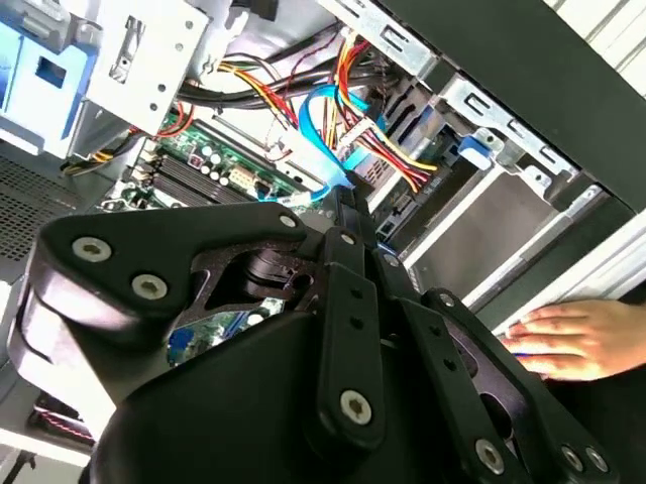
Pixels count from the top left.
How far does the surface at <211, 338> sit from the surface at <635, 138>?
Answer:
42.9 centimetres
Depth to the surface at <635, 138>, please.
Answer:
17.8 centimetres
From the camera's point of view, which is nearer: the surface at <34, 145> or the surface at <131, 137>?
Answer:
the surface at <34, 145>
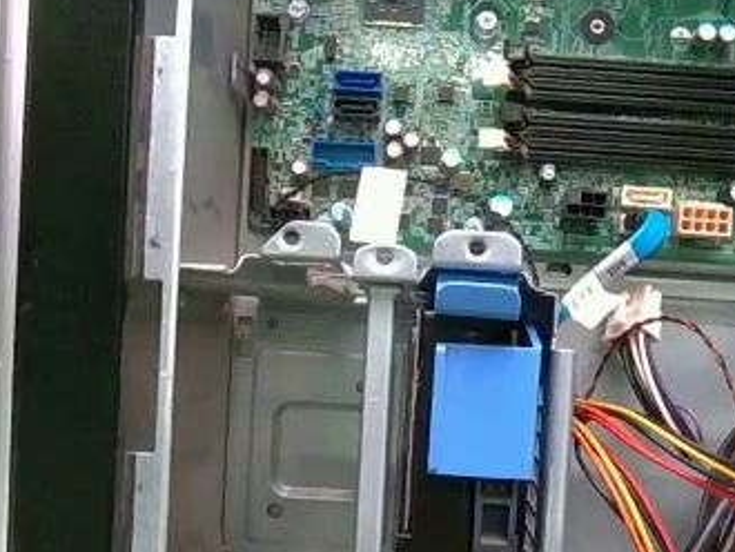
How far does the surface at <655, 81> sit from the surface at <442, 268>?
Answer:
17.1 centimetres
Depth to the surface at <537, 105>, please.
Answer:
30.9 centimetres
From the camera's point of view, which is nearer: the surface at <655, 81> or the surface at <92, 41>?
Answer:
the surface at <92, 41>
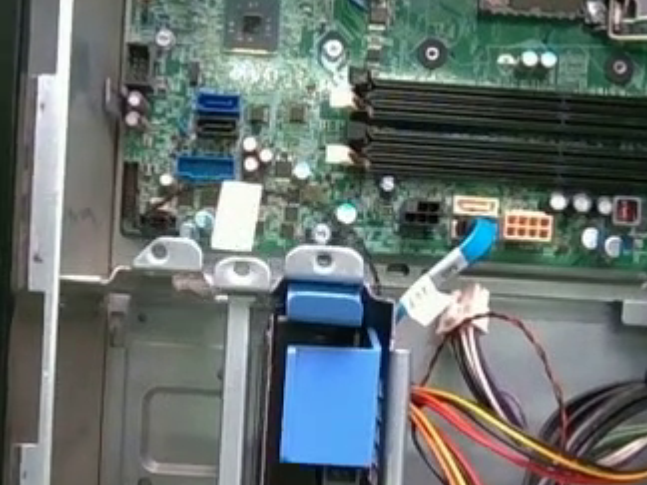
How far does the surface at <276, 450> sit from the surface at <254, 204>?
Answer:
10.3 centimetres
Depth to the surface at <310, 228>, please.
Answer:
31.5 centimetres
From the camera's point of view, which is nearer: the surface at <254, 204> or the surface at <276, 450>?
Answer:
the surface at <276, 450>
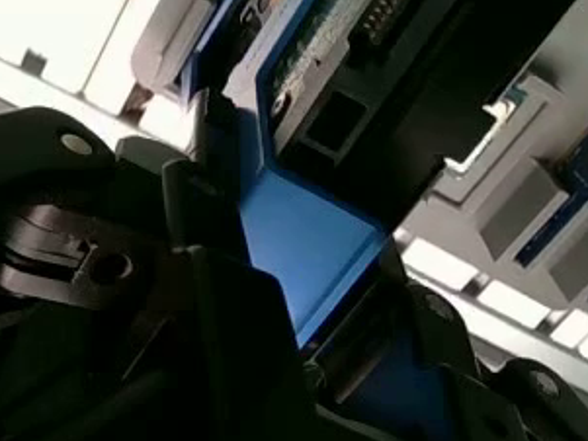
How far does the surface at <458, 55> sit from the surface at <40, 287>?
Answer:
7.0 centimetres
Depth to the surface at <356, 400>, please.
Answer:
12.3 centimetres
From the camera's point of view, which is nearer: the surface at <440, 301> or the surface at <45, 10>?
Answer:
the surface at <440, 301>
